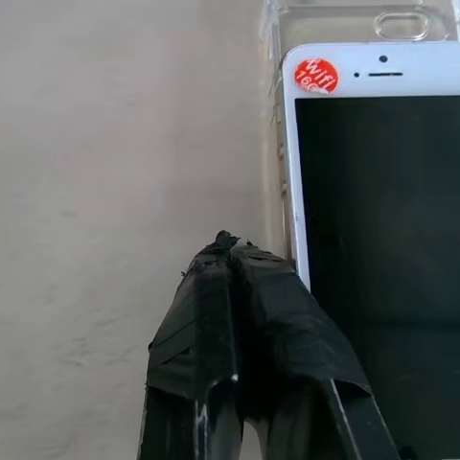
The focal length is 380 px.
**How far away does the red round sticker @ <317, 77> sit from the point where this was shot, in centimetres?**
10 centimetres

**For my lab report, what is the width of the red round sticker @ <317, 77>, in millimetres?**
12 millimetres

